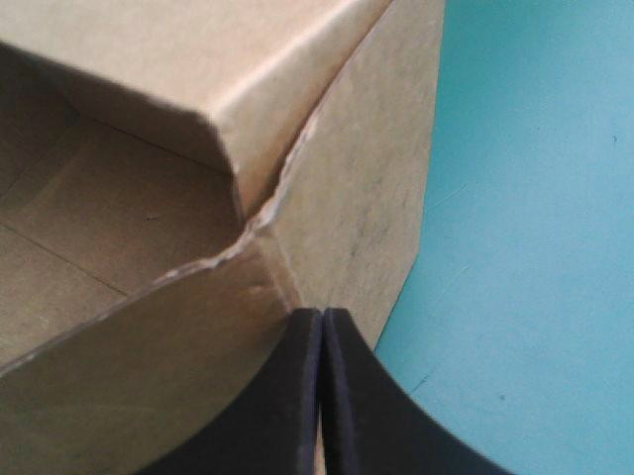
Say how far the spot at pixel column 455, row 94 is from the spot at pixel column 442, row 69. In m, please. The estimated distance from the spot at pixel column 442, row 69 to the spot at pixel column 455, row 94 is 0.025 m.
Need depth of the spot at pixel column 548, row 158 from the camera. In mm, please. From where the picture was taken, the spot at pixel column 548, row 158 is about 302 mm away.
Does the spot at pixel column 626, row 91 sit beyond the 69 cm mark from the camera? No.
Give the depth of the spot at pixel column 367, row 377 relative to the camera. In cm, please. Relative to the camera, the spot at pixel column 367, row 377 sits at a depth of 8.7 cm.
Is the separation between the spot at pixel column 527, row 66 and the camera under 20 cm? No.
